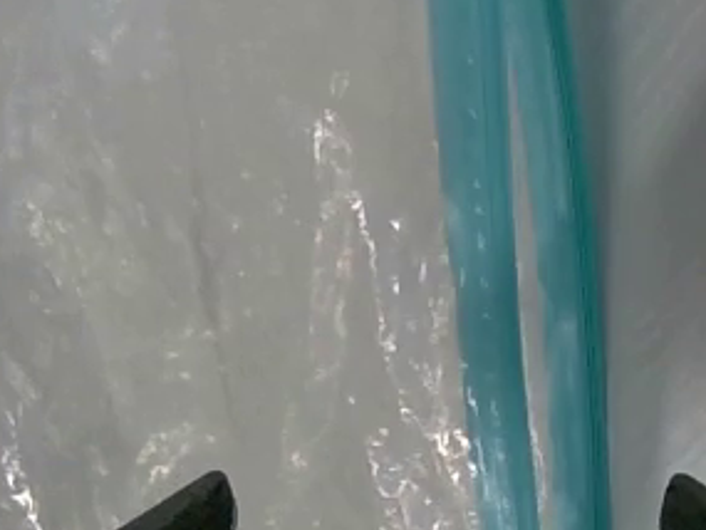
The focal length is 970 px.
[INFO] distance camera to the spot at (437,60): 20 centimeters.
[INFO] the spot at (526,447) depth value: 20 centimeters.
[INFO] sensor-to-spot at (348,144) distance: 22 centimeters.
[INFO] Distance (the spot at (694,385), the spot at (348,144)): 9 centimeters.
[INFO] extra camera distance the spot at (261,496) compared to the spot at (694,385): 7 centimeters.
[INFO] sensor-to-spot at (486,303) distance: 20 centimeters.
